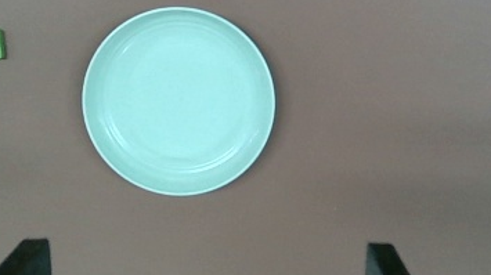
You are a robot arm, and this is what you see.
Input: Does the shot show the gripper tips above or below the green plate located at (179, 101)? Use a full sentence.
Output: The gripper tips appear below the green plate located at (179, 101) in the shot.
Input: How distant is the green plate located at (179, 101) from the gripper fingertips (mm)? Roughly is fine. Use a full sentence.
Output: The straight-line distance between the gripper tips and the green plate is 413 millimetres.
